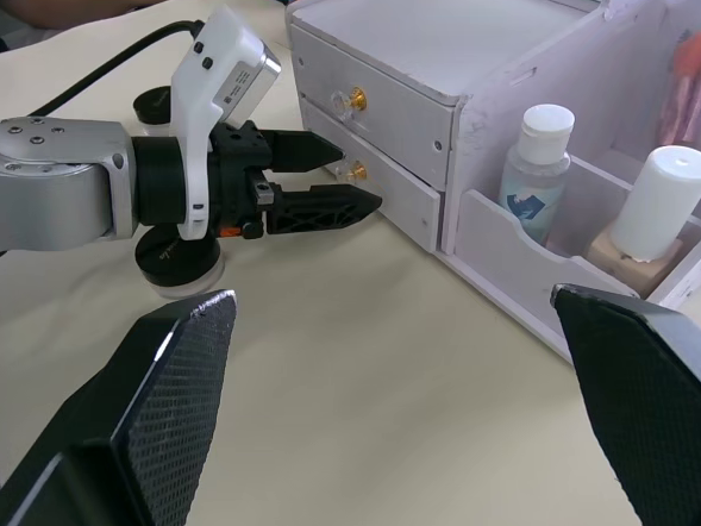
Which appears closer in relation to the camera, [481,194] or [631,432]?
[631,432]

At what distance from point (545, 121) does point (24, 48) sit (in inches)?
25.75

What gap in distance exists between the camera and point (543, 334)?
0.247m

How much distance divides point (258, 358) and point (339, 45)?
7.50 inches

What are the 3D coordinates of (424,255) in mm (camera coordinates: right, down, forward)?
(50, -5, 317)

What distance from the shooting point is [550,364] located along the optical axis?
0.257m

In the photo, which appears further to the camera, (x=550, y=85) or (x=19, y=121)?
(x=550, y=85)

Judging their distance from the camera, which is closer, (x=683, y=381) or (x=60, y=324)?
(x=683, y=381)

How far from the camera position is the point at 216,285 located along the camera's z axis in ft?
1.026

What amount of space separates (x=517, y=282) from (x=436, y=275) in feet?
0.203

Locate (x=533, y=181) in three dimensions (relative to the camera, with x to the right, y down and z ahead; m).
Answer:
(0.088, -0.039, 0.224)

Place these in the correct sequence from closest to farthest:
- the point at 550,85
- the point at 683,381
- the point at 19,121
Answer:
the point at 683,381, the point at 19,121, the point at 550,85

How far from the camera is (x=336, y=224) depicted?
0.971 feet

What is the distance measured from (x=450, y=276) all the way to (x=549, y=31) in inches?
5.97

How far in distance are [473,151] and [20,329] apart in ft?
0.976

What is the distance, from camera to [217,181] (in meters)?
0.247

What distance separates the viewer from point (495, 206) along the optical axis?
0.806ft

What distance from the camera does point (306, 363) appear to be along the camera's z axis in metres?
0.267

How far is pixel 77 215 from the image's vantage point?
0.720 ft

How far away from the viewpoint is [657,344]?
68mm

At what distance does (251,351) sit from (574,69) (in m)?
0.247

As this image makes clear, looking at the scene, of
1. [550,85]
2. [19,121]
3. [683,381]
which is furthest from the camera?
[550,85]

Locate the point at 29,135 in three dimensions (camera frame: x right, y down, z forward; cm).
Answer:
(-14.9, -5.9, 21.4)
